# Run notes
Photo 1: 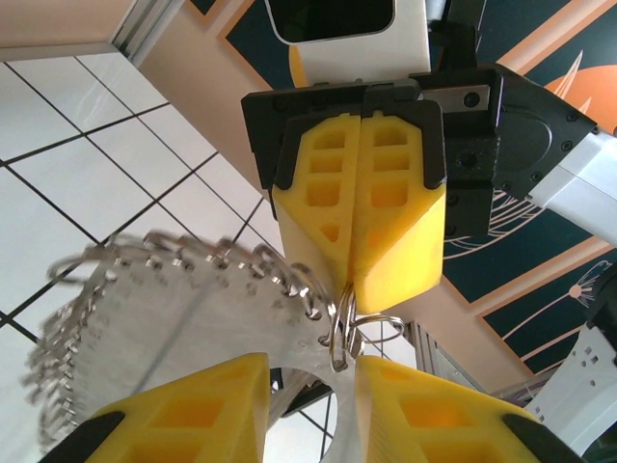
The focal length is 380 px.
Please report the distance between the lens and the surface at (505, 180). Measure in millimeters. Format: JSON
{"estimate_mm": 232}
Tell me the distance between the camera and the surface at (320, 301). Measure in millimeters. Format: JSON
{"estimate_mm": 101}
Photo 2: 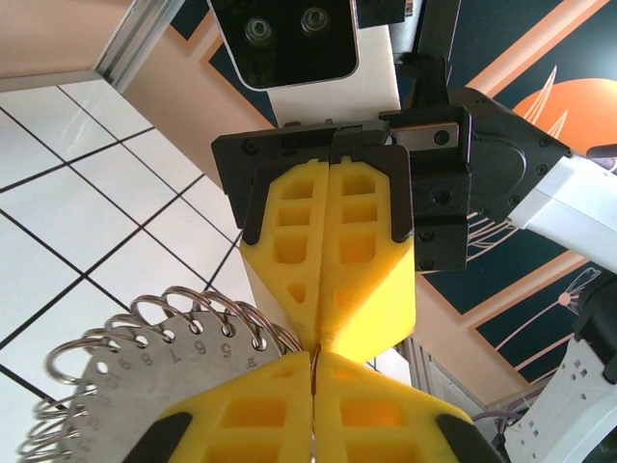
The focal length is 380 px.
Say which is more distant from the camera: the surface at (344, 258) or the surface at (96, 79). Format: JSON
{"estimate": "surface at (96, 79)"}
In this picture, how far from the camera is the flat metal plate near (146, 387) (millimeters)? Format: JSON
{"estimate_mm": 117}
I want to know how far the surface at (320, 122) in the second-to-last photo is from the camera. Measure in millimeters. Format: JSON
{"estimate_mm": 134}
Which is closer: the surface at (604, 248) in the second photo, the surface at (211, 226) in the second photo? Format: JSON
{"estimate": "surface at (604, 248) in the second photo"}
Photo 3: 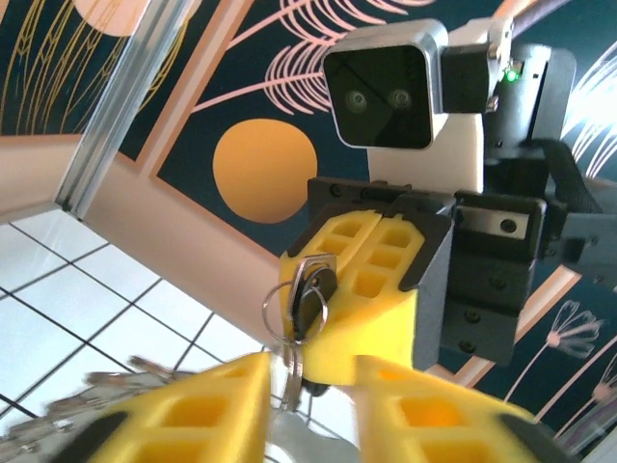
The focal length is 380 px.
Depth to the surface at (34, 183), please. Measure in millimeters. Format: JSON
{"estimate_mm": 575}
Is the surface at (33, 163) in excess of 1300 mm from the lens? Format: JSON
{"estimate": false}
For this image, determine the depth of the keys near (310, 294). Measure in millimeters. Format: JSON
{"estimate_mm": 113}
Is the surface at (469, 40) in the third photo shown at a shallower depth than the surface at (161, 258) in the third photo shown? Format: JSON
{"estimate": true}
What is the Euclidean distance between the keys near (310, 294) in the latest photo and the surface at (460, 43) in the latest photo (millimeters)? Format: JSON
{"estimate_mm": 103}
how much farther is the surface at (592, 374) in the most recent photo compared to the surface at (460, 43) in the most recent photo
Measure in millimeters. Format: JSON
{"estimate_mm": 560}
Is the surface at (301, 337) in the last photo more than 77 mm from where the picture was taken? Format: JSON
{"estimate": true}
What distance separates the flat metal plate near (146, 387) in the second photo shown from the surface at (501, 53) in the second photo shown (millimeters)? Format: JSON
{"estimate_mm": 628}
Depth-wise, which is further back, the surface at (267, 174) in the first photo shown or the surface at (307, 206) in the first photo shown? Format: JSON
{"estimate": "surface at (267, 174) in the first photo shown"}
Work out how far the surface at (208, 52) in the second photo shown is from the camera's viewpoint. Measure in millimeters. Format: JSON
{"estimate_mm": 599}
